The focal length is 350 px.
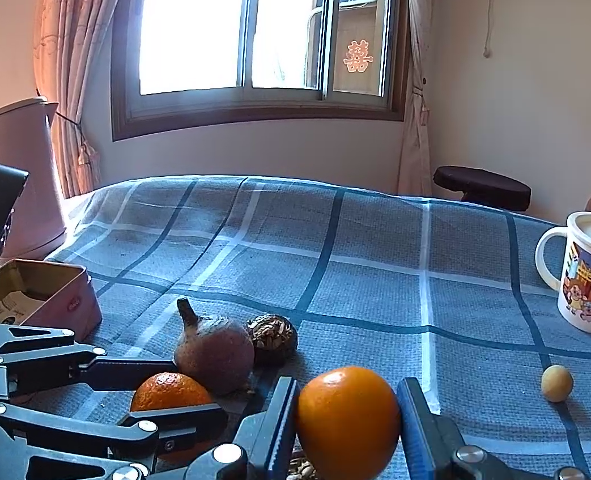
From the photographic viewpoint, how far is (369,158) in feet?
7.003

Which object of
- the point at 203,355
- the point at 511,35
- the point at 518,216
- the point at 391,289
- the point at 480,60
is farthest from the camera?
the point at 480,60

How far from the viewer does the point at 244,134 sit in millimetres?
1487

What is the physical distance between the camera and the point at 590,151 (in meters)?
1.564

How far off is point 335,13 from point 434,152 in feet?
4.232

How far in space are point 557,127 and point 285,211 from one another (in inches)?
87.56

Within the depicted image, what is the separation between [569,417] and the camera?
15.5 cm

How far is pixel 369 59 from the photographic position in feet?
6.948

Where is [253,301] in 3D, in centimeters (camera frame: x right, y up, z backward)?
(-3.6, -5.1, -29.3)

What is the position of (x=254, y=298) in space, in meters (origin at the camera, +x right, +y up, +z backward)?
(-0.036, -0.050, -0.297)

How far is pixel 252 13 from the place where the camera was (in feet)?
4.417

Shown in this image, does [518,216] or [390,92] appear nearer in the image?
[518,216]

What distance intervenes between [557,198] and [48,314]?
2.496 m

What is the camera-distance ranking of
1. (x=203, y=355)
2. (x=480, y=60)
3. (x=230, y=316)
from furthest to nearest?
(x=480, y=60), (x=230, y=316), (x=203, y=355)

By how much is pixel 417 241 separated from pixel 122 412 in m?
0.323

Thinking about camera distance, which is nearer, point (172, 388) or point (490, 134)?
point (172, 388)

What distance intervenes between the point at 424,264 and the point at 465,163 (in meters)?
2.266

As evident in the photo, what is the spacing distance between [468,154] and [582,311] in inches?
90.67

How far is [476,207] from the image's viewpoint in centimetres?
37.3

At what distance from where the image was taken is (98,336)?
0.823 ft

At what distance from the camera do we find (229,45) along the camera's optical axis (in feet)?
4.554

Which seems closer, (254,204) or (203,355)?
(203,355)

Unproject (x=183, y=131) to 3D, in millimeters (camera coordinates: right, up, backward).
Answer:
(-445, 437, -1284)
